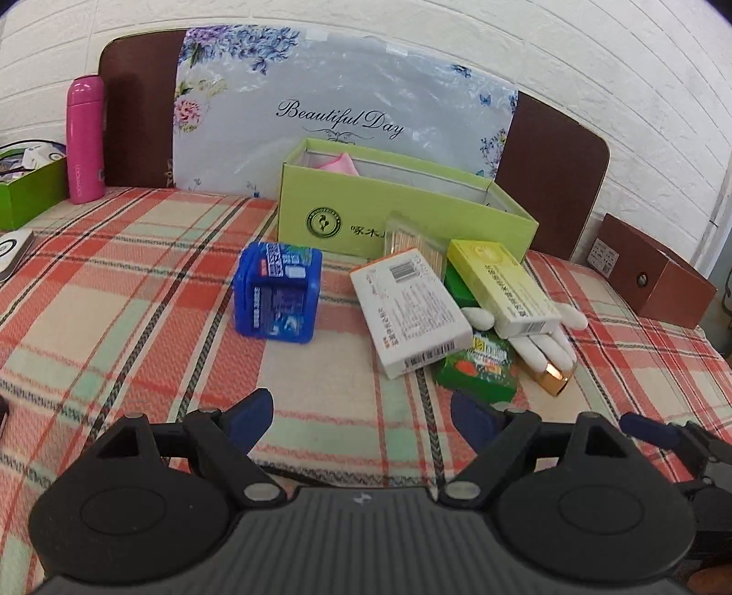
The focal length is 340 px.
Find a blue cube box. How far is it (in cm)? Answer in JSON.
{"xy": [277, 293], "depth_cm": 21.4}
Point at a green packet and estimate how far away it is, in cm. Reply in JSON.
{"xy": [478, 366], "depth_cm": 23.4}
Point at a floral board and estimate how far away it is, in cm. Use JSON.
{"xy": [343, 115], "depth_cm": 40.1}
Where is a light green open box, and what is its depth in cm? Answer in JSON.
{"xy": [403, 215], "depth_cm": 32.8}
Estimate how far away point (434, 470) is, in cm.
18.0
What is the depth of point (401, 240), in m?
0.330
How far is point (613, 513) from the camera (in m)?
0.042
